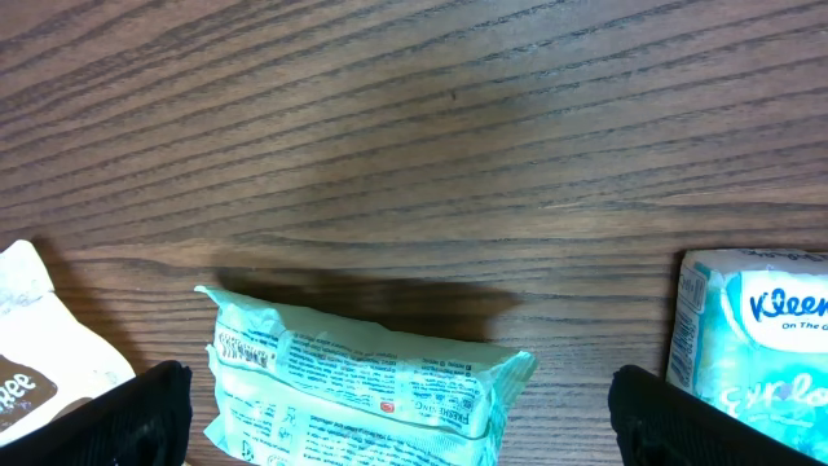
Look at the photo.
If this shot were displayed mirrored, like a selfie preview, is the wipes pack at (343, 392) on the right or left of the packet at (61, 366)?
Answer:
left
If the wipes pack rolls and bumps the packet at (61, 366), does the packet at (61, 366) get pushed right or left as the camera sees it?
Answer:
left
